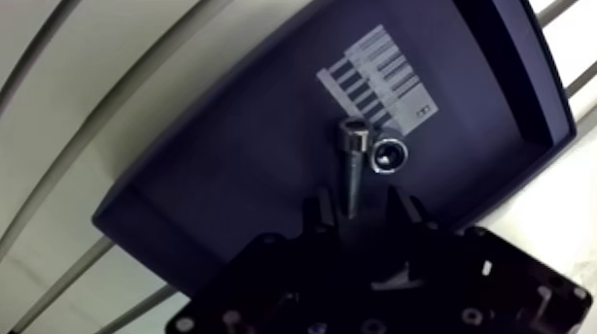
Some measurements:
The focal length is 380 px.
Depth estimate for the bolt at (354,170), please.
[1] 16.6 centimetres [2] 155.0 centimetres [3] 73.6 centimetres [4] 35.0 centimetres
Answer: [1] 16.6 centimetres
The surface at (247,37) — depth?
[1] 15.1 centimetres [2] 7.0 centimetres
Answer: [1] 15.1 centimetres
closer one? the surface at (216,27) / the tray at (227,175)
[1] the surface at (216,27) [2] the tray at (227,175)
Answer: [1] the surface at (216,27)
